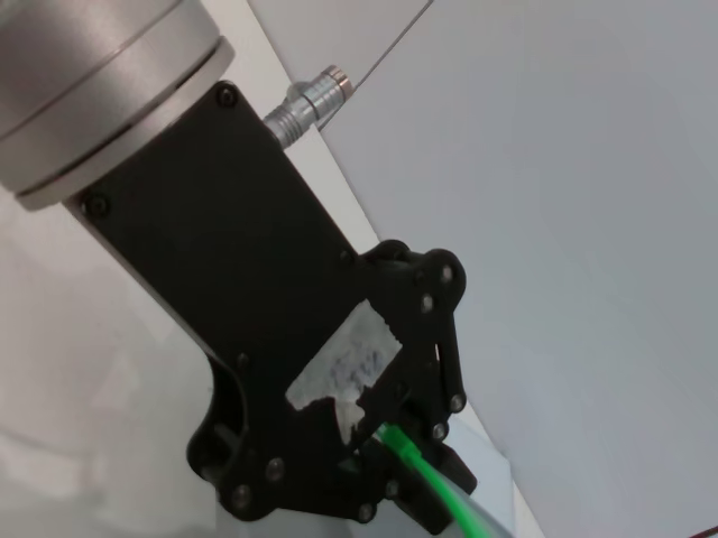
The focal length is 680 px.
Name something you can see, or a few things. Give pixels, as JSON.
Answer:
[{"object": "green strip", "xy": [432, 481]}]

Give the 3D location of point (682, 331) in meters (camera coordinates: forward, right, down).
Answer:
(0.382, 0.176, 0.034)

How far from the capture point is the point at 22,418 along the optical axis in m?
0.242

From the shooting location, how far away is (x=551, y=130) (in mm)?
440

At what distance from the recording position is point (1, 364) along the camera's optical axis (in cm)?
24.8

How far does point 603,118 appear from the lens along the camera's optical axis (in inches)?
16.38

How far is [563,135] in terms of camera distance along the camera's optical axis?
1.423 ft

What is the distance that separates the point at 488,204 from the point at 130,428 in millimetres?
289

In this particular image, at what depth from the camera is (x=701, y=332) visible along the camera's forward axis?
0.375 meters

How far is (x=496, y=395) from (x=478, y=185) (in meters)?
0.146

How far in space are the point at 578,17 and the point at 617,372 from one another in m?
0.221

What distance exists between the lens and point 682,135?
0.384 metres

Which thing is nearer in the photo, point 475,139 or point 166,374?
point 166,374

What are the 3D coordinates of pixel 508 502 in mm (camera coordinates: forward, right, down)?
(429, 89, 146)

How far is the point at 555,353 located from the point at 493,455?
8.0cm

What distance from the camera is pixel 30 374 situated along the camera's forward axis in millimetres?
253

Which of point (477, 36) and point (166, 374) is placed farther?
point (477, 36)
